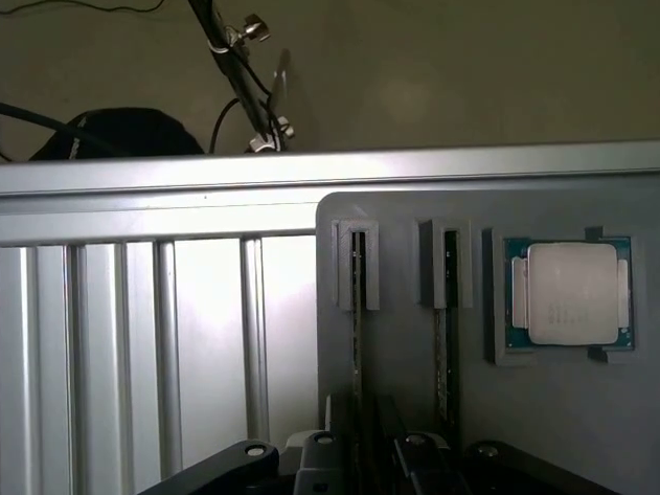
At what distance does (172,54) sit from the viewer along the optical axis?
1.045m

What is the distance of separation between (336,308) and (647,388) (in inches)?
5.62

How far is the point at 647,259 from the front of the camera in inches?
7.16

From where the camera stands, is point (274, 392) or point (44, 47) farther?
point (44, 47)

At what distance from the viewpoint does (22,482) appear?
17.8 centimetres

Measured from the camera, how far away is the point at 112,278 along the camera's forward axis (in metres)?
0.186

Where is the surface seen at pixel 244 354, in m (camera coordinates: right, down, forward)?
(-0.039, 0.049, 0.187)

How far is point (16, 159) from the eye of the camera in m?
1.016

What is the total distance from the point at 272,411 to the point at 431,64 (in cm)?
108.1

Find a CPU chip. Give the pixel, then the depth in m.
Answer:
[570, 293], 0.167 m

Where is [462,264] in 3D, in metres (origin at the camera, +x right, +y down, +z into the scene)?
(0.051, 0.006, 0.158)

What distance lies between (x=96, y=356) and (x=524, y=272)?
190 mm

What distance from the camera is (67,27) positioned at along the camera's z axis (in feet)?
3.434

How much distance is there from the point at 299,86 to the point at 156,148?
389mm

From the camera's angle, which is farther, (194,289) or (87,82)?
(87,82)

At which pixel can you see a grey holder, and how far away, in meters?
(403, 363), 0.177 meters

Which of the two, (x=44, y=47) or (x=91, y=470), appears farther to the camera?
(x=44, y=47)

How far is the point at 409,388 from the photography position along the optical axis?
0.581 ft

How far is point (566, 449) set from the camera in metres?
0.178
